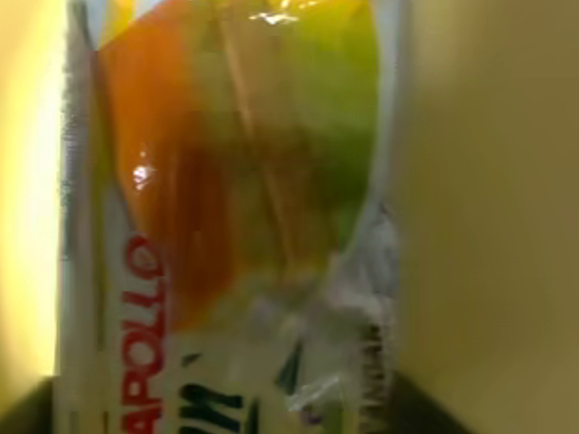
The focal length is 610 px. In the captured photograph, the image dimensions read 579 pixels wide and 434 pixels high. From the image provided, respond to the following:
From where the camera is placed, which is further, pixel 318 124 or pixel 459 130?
pixel 459 130

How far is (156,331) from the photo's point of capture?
0.070 m

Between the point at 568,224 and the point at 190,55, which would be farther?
the point at 568,224

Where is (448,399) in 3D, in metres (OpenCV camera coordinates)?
(0.025, 0.030, 0.104)

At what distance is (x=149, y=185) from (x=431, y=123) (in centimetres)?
5.2

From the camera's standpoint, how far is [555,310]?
0.102 meters

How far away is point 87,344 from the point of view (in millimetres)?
70

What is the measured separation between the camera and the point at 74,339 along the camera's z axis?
0.070 m

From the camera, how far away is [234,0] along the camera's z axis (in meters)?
0.075

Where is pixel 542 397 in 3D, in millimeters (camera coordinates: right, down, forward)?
(40, 29, 103)

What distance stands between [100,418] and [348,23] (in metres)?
0.058

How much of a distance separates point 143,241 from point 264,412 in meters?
0.025

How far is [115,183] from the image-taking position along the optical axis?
7.0 cm

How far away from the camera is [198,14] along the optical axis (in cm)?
7.4

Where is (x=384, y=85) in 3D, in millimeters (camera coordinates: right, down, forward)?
(12, -17, 81)

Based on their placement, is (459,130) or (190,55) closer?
(190,55)

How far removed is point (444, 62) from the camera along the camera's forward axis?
0.102 metres

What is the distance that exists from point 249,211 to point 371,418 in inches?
1.14

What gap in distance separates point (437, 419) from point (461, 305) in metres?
0.032

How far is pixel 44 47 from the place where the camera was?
9.4 cm
